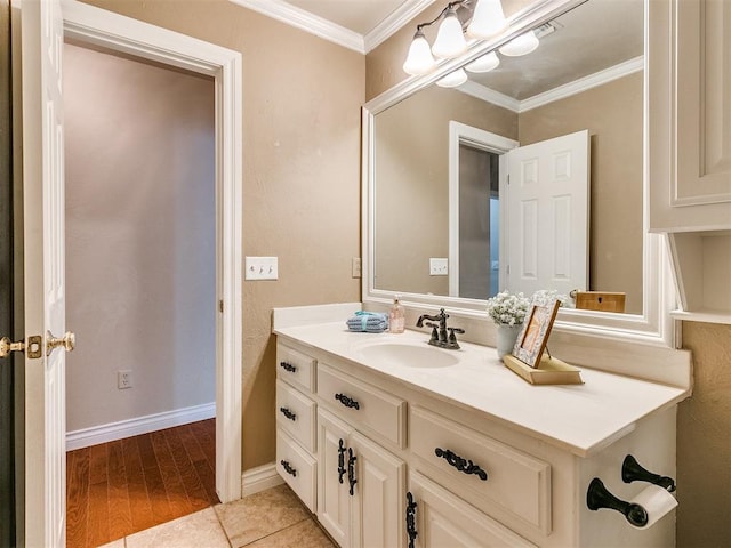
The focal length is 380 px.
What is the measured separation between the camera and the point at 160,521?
5.45ft

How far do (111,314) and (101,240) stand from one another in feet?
1.53

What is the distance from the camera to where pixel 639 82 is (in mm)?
1113

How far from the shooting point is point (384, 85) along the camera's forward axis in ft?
6.81

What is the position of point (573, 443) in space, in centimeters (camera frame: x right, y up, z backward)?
(39, -31, -70)

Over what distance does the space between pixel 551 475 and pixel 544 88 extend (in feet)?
4.15

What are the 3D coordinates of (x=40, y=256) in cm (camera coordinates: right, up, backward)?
(-83, 5, -97)

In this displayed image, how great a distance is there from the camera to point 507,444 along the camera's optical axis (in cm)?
83

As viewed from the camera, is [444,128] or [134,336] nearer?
[444,128]

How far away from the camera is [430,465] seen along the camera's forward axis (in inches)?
40.1

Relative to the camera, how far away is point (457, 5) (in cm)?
157

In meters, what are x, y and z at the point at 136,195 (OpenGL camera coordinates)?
(-1.48, 0.50, -2.45)

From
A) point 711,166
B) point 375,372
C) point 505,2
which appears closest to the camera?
point 711,166

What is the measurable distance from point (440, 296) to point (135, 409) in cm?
211

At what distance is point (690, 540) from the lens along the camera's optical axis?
3.38 ft

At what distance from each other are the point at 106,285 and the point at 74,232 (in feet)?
1.18

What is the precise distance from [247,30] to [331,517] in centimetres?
216

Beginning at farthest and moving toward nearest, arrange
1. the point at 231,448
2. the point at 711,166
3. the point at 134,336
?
the point at 134,336
the point at 231,448
the point at 711,166

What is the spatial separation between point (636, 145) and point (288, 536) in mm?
1904

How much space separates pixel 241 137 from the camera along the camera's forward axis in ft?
5.91

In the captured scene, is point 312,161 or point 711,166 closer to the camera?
point 711,166

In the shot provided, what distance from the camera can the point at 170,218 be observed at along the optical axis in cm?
258
